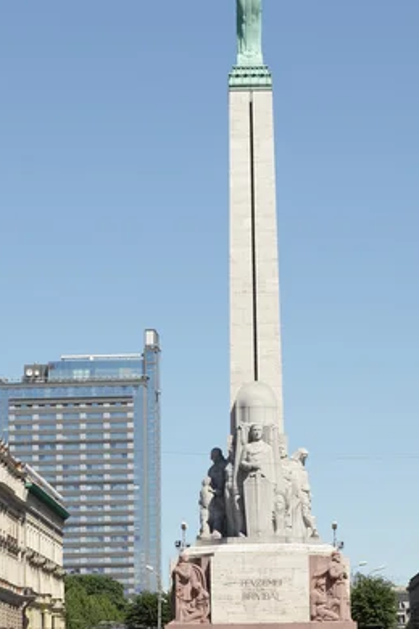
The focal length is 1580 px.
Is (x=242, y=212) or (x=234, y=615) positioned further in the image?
(x=242, y=212)

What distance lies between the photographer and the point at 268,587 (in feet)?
156

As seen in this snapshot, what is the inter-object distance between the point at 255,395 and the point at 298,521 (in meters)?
4.52

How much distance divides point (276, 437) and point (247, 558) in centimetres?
480

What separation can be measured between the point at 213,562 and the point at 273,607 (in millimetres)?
2251

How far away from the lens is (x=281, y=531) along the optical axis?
49.3 metres

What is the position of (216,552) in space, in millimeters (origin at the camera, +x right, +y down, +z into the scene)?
(222, 7217, 47909)

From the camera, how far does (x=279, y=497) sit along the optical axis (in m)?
49.8

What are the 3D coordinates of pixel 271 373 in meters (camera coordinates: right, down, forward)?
(2.22, 2.10, 56.23)

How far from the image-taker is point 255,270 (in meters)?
57.0

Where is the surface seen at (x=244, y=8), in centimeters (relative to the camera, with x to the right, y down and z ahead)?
(135, -1188, 6118)

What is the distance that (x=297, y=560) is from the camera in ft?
156

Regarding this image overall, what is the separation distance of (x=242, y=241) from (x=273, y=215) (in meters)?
1.50

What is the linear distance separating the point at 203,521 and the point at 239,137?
15445mm

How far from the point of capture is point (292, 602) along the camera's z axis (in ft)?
155

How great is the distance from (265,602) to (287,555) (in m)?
1.57

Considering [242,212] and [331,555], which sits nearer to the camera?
[331,555]

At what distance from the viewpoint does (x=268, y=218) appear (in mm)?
57501

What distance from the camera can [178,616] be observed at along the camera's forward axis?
155 ft

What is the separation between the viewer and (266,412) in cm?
5193

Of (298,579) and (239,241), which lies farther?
(239,241)
